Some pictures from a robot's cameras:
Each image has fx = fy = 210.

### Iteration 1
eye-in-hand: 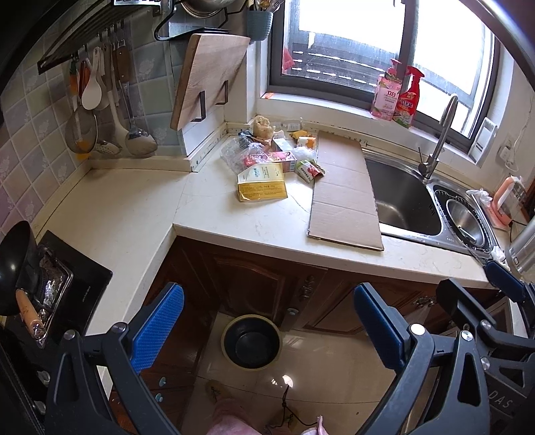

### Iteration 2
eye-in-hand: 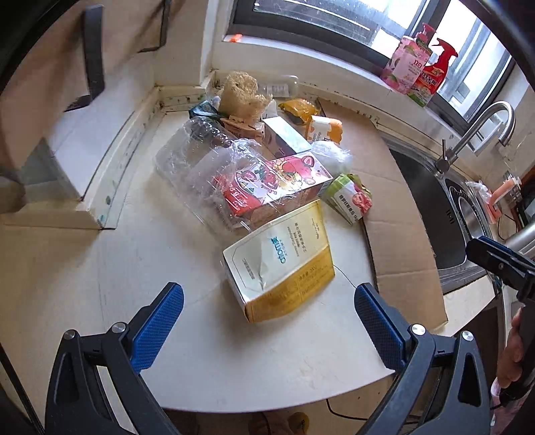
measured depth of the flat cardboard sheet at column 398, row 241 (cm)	26.3
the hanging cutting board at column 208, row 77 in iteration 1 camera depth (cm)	36.6
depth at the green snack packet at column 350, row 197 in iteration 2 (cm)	25.6
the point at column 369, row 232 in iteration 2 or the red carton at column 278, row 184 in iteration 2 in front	red carton at column 278, row 184 in iteration 2
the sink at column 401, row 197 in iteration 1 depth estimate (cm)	69.6
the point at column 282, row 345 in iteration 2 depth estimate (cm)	17.7
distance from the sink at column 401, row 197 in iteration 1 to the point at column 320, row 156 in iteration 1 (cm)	40.3
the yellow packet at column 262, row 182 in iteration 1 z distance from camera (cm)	45.0
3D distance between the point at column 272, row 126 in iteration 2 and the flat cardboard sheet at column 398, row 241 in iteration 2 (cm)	25.1
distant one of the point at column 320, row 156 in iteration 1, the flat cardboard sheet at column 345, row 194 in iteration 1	point at column 320, row 156 in iteration 1
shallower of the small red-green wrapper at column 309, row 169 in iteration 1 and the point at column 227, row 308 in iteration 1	small red-green wrapper at column 309, row 169 in iteration 1
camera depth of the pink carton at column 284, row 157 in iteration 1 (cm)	52.1
